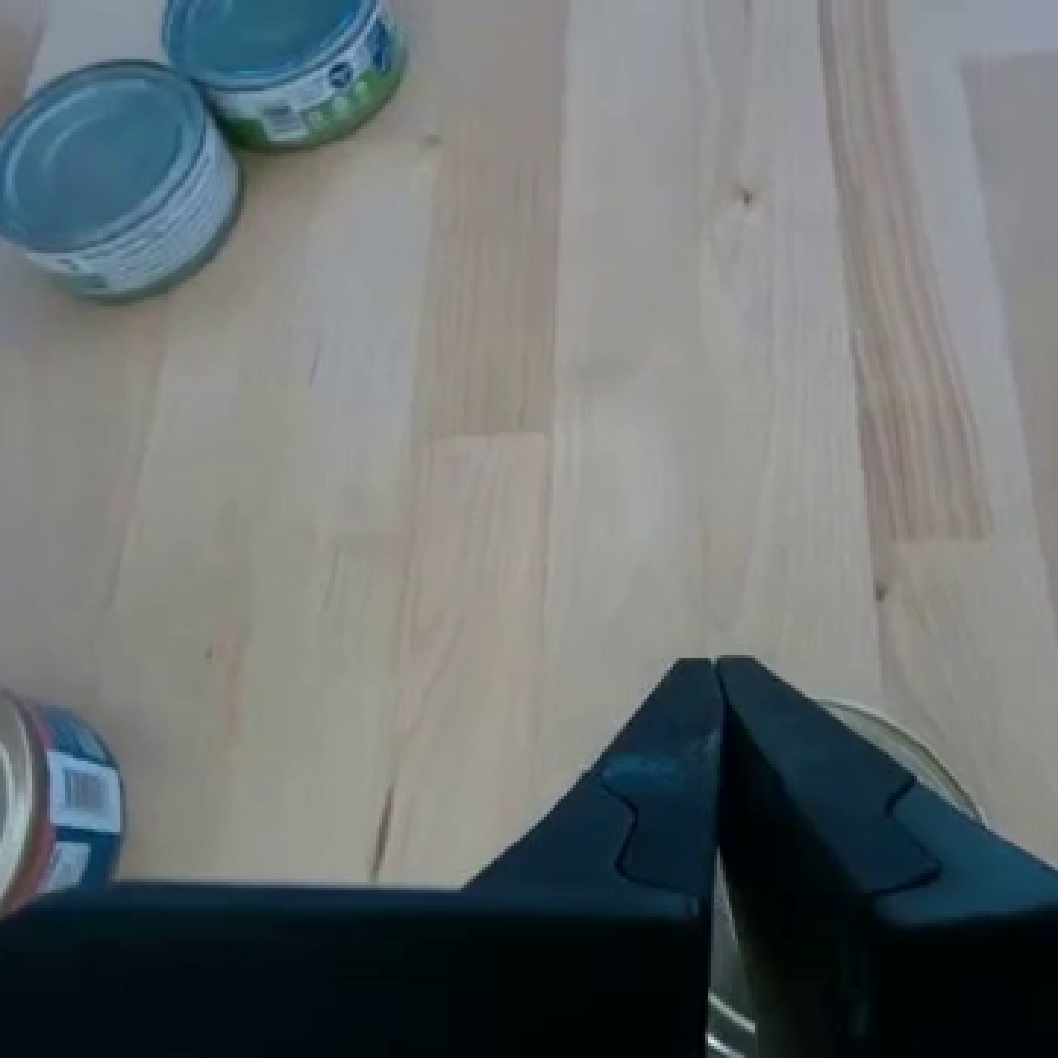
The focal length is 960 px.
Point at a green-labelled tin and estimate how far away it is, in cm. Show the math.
Position in the image: (292, 63)
Endpoints: (186, 74), (401, 74)
Size in pixels = 401 − 186 = 215 px
Physical size ≈ 7.6 cm
Distance = focal length × physical size ÷ size in pixels = 960 × 7.6 ÷ 215 = 33.9 cm
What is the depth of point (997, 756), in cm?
24.5
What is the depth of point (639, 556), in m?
0.279
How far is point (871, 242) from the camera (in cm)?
30.8
